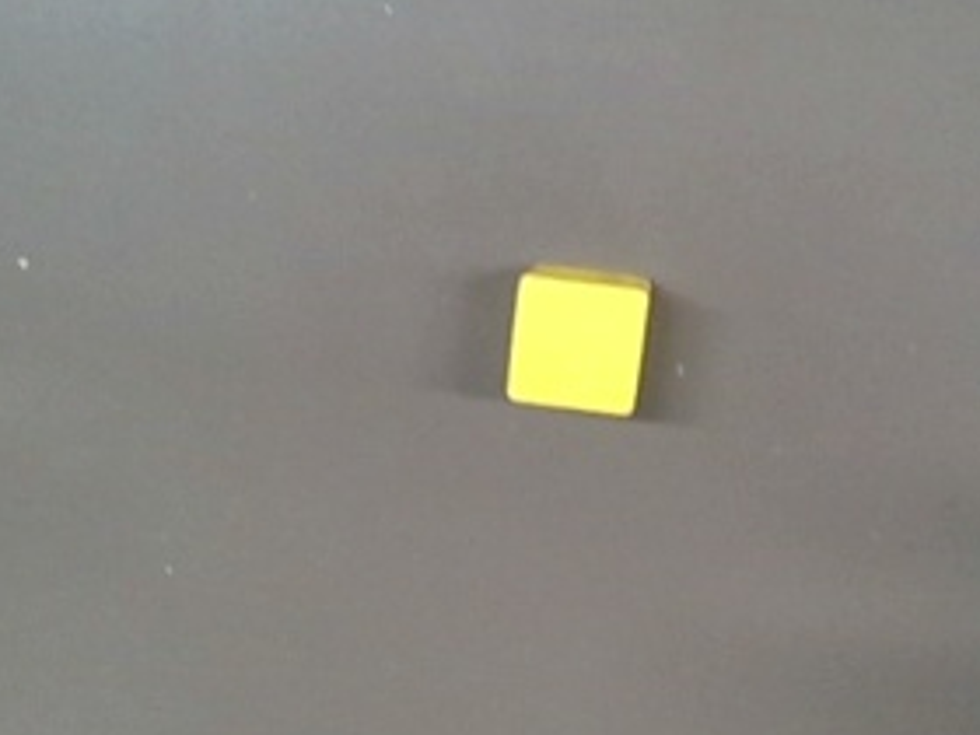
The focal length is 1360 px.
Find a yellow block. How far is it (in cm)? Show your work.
Position in the image: (575, 320)
Opposite edges: (569, 407), (587, 271)
Span in the image = sqrt((587 - 569)^2 + (407 - 271)^2) = 137 px
Actual span: about 5.4 cm
Depth = focal length * actual span / span in the image = 1360 * 5.4 / 137 = 53.6 cm
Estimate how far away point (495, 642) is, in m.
0.594
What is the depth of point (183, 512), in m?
0.593
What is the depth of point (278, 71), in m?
0.558
